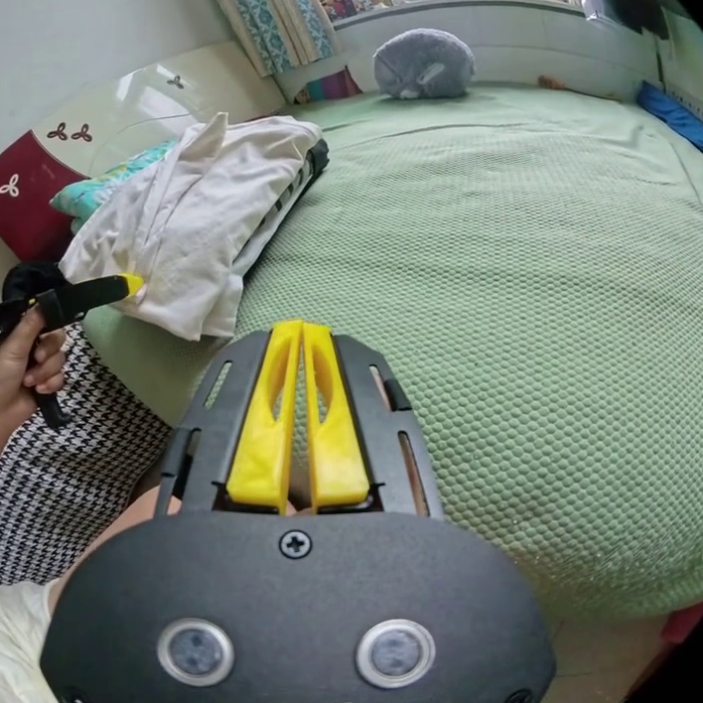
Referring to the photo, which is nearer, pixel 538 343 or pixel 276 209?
pixel 538 343

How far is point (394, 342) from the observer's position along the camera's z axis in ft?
0.852

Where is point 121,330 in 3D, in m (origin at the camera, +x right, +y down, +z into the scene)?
(-0.454, -0.036, 0.427)

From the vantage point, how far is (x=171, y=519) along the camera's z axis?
0.044m

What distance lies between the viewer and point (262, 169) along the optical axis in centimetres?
33.5

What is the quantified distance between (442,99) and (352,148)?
2.268 feet

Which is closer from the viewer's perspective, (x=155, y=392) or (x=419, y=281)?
(x=419, y=281)

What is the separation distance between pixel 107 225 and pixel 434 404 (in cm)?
48.8

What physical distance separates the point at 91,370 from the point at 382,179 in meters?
0.848

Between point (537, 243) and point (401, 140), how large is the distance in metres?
0.475

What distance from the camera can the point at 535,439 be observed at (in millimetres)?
176

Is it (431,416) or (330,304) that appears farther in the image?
(330,304)

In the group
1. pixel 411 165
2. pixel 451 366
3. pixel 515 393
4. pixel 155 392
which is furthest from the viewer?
pixel 411 165

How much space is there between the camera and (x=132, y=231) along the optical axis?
28.0 centimetres

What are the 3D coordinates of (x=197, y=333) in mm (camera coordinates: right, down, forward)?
(-179, -20, 289)

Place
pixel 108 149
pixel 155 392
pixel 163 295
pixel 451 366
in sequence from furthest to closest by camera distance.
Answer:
1. pixel 108 149
2. pixel 155 392
3. pixel 163 295
4. pixel 451 366

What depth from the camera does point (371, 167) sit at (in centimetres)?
48.1

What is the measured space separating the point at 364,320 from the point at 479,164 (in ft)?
1.263

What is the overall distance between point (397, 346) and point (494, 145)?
49.6 cm

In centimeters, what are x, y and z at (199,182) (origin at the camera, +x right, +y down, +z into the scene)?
(-22.0, -25.3, 32.2)

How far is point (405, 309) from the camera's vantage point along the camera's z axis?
28.2 centimetres

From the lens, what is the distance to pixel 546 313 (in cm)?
22.3

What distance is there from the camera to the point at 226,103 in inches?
41.30
